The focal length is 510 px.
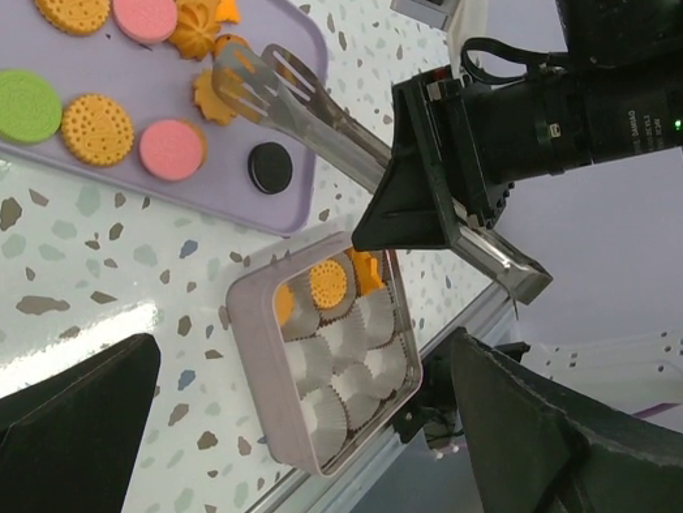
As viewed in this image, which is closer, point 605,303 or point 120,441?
point 120,441

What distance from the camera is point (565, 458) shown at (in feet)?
0.260

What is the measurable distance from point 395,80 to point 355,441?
16.91 inches

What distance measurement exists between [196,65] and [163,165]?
96mm

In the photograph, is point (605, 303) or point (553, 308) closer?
point (605, 303)

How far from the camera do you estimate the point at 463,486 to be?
2.400 ft

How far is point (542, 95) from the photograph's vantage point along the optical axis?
0.270 meters

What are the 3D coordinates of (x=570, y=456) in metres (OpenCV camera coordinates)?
(0.035, 0.030, 0.078)

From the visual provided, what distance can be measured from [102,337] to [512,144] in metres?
0.293

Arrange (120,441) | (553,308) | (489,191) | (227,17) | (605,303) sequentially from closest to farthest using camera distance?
(120,441)
(489,191)
(227,17)
(605,303)
(553,308)

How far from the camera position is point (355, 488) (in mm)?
548

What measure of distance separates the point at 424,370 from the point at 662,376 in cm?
28.6

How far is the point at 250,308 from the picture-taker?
409 mm

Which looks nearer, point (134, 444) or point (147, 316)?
point (134, 444)

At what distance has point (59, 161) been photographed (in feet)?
1.057

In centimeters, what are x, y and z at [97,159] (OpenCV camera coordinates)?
(-16.4, -6.5, 33.5)

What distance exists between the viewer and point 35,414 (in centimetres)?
8.5

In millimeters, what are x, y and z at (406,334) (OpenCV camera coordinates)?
(70, 85, 552)

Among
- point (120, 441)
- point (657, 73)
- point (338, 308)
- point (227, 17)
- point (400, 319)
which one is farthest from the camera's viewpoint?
point (400, 319)

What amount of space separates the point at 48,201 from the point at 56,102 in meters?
0.063

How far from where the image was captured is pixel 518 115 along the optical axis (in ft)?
0.911

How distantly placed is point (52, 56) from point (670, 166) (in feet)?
2.401

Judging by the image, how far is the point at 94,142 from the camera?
0.333 meters
